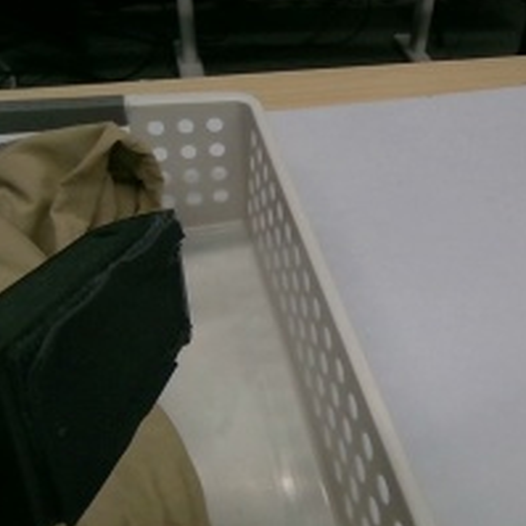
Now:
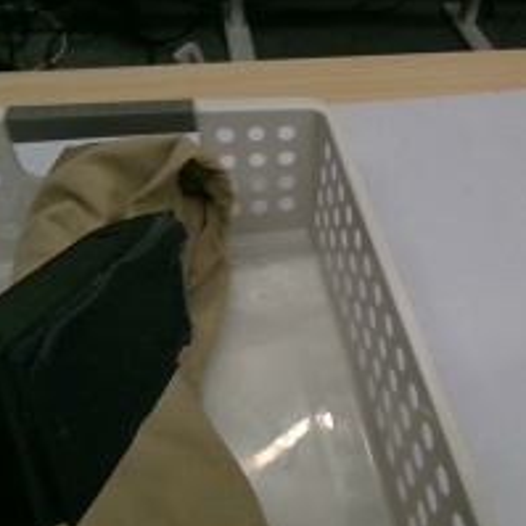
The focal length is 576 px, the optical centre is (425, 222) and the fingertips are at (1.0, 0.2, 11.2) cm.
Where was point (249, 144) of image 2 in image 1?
[180, 136]
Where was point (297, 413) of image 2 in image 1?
[240, 412]
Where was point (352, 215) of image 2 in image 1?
[281, 203]
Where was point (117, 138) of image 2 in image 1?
[49, 131]
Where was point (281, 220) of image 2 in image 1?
[216, 212]
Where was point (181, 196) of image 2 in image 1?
[111, 183]
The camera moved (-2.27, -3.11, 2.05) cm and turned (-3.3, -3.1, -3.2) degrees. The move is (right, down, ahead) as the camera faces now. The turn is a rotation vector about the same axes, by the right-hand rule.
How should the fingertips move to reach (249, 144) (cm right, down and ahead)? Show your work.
Match in image 1: (180, 136)
Lens distortion: small
With the camera's turn undone = (180, 136) rotated by (3.3, 3.1, 3.2) degrees = (220, 91)
Parallax in y = 91 - 144 = -53 px
Pixels from centre = 91 - 222 = -131 px
Depth = (focal length * move down - pixels from centre * move ahead) / parallax = (576 * (-3.11) - (-131) * 2.05) / (-53) = (-1791.36 - (-268.55)) / (-53) = -1522.81 / (-53) = 28.7 cm
Right of the camera = (x - centre x) * depth / focal length = (249 - 425) * 28.7 / 576 = -8.8 cm
Down from the camera = (y - centre y) * depth / focal length = (144 - 222) * 28.7 / 576 = -3.9 cm
From the fingertips = (right, down, depth) - fingertips = (-8.8, -3.9, 28.7) - (1.0, 0.2, 11.2) = (-9.8, -4.1, 17.5) cm
Between the fingers? no
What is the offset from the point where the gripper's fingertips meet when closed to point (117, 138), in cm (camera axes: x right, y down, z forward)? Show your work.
Match in image 1: (49, 131)
Lens distortion: small
With the camera's turn undone = (49, 131) rotated by (3.3, 3.1, 3.2) degrees = (94, 81)
Parallax in y = 81 - 138 = -57 px
Pixels from centre = 81 - 222 = -141 px
Depth = (focal length * move down - pixels from centre * move ahead) / parallax = (576 * (-3.11) - (-141) * 2.05) / (-57) = (-1791.36 - (-289.05)) / (-57) = -1502.31 / (-57) = 26.4 cm
Right of the camera ~ -14.3 cm
Down from the camera ~ -3.9 cm
From the fingertips = (right, down, depth) - fingertips = (-14.3, -3.9, 26.4) - (1.0, 0.2, 11.2) = (-15.3, -4.1, 15.2) cm
Between the fingers? no
